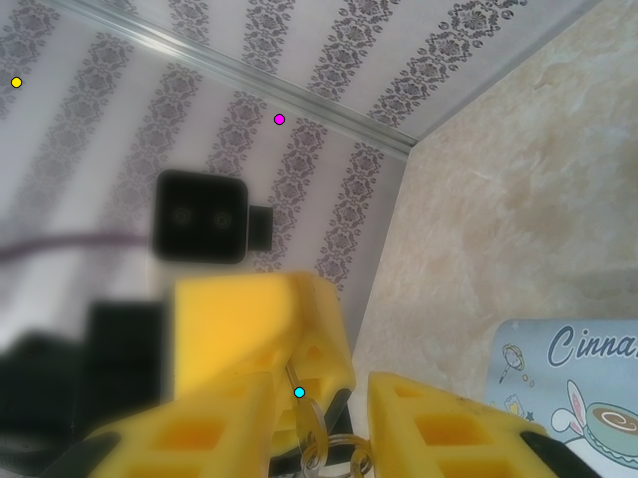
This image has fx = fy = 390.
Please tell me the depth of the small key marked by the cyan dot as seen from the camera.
3.9 inches
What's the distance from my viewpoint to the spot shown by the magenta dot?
31.6 inches
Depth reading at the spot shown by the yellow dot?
27.2 inches
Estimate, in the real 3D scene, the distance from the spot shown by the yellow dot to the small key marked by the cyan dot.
33.9 inches
